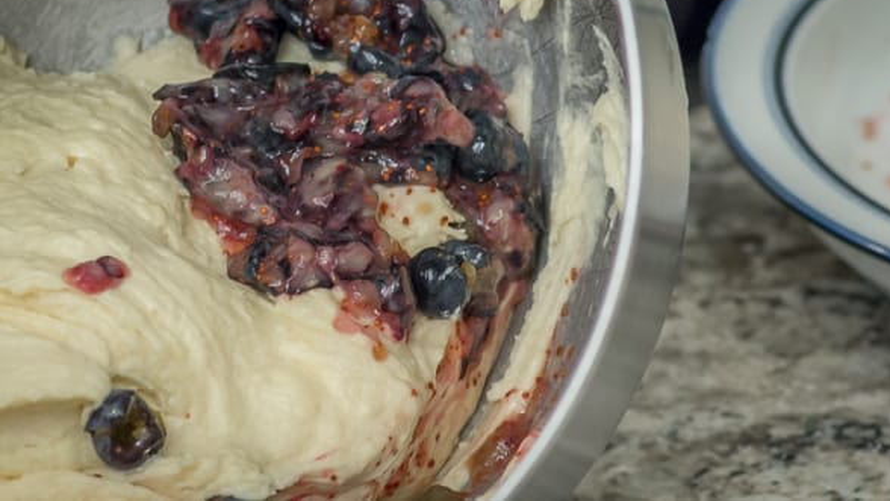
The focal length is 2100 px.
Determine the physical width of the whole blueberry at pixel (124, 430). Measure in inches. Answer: 0.5
